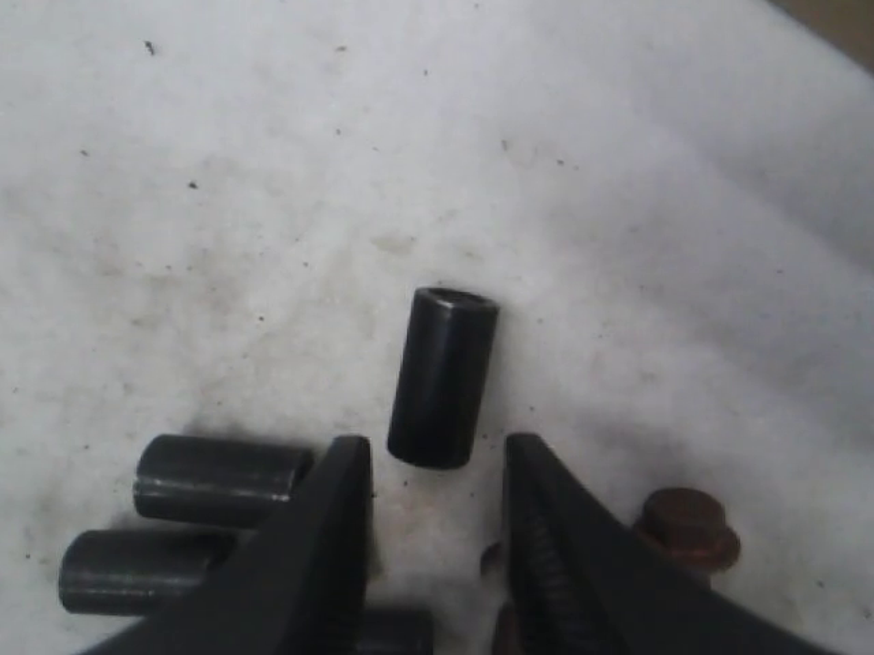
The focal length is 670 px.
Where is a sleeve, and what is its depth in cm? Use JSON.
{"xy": [443, 377], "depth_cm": 13.0}
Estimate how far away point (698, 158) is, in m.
0.133
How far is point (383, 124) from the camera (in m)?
0.140
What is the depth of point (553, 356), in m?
0.142
